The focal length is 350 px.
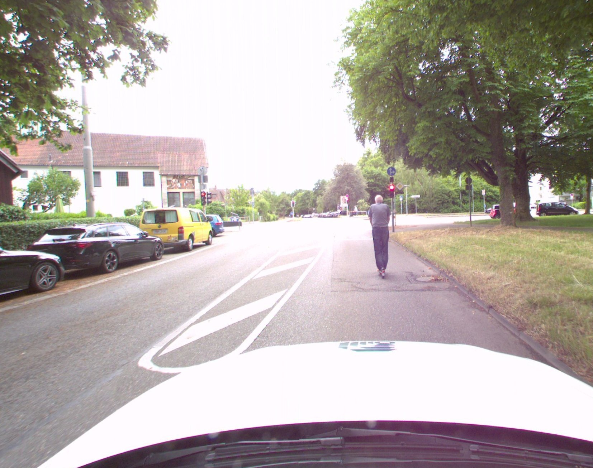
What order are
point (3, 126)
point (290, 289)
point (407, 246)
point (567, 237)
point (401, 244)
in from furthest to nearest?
point (401, 244) → point (407, 246) → point (3, 126) → point (567, 237) → point (290, 289)

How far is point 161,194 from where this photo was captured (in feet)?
187

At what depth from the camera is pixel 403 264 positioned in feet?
31.0

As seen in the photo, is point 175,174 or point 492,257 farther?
point 175,174

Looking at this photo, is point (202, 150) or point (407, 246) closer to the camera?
point (407, 246)

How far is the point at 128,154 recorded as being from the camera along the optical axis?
57.1m

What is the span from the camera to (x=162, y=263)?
13.0 metres

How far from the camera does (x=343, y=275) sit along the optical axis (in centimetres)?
830

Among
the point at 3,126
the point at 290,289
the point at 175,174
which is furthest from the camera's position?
the point at 175,174

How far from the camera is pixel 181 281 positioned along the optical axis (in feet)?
29.6

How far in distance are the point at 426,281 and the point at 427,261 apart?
2366mm

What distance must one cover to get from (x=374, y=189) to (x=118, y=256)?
204 feet

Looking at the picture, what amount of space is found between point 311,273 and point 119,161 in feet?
178

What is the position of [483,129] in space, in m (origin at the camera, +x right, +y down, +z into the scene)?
(8.74, -4.81, 14.68)

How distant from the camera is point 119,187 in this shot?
183ft

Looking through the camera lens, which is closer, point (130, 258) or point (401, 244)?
point (130, 258)

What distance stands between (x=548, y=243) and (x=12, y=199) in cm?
2156

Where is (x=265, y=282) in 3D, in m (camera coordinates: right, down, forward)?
(-0.60, 1.04, 7.93)

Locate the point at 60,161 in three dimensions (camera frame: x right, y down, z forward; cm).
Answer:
(-3080, -987, 5310)

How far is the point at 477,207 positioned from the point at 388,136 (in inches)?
1531

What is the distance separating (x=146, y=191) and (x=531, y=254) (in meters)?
56.6

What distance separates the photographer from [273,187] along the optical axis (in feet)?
245

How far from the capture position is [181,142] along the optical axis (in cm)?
6186
